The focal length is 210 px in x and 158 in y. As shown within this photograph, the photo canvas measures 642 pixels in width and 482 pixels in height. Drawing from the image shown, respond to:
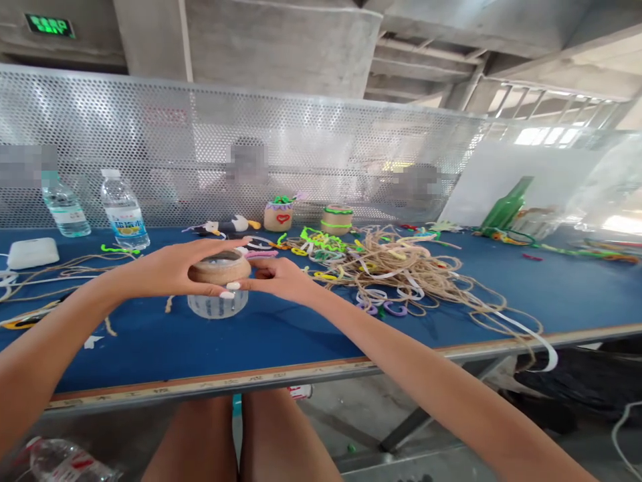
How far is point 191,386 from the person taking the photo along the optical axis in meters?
0.190

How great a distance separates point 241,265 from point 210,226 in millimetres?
440

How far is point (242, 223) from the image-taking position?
2.147ft

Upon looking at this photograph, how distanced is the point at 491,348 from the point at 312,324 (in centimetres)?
24.9

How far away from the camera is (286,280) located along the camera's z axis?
0.261 metres

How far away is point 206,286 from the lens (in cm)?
21.2

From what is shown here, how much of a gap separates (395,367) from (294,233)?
60.8 centimetres

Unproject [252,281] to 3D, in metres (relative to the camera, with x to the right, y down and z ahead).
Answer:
(-0.083, 0.066, 0.247)

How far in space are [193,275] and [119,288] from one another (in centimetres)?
7.6

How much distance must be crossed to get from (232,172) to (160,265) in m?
1.236

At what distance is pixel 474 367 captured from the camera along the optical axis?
510 millimetres

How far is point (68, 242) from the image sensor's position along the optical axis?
1.397ft

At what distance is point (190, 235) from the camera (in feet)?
1.886

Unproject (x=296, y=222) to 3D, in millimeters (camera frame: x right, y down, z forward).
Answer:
(-99, -93, 832)

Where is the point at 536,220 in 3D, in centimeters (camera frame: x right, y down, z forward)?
(74.1, -9.3, 95.6)

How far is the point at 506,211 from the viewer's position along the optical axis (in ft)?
2.975

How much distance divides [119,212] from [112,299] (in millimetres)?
367

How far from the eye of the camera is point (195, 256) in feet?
0.669
